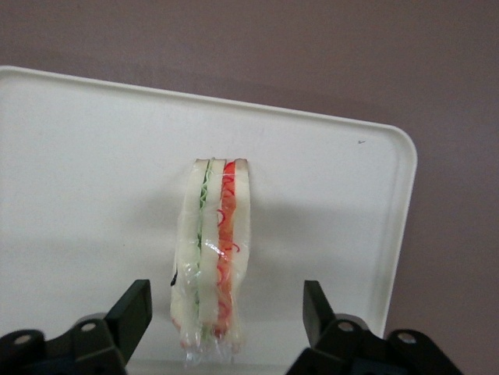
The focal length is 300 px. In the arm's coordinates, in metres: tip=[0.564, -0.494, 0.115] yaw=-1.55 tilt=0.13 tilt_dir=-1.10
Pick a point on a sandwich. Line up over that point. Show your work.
Sandwich: at (212, 258)
Where the gripper would land: (226, 267)
Error right in the image ≈ -0.009 m
Error up in the image ≈ 0.004 m
Image right, in the arm's axes = (cos(yaw), sin(yaw)) = (cos(-1.55), sin(-1.55)) = (0.021, -1.000)
Image up, in the arm's axes = (-sin(yaw), cos(yaw)) = (1.000, 0.021)
Move = error right × image right + error up × image up = -0.009 × (0.021, -1.000) + 0.004 × (1.000, 0.021) = (0.004, 0.009) m
New position = tip + move = (0.564, -0.494) + (0.004, 0.009) = (0.568, -0.485) m
Length of the move = √(0.004² + 0.009²) = 0.010 m
Lined up before the move (within 0.02 m)? 0.010 < 0.02, so yes
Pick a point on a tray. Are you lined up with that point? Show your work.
Tray: at (86, 164)
Where the gripper would land: (226, 267)
Error right in the image ≈ -0.113 m
Error up in the image ≈ 0.066 m
Image right, in the arm's axes = (cos(yaw), sin(yaw)) = (cos(-1.55), sin(-1.55)) = (0.021, -1.000)
Image up, in the arm's axes = (-sin(yaw), cos(yaw)) = (1.000, 0.021)
Move = error right × image right + error up × image up = -0.113 × (0.021, -1.000) + 0.066 × (1.000, 0.021) = (0.064, 0.114) m
New position = tip + move = (0.564, -0.494) + (0.064, 0.114) = (0.628, -0.380) m
Length of the move = √(0.064² + 0.114²) = 0.131 m
Lined up (within 0.02 m)? 0.131 ≥ 0.02, so no
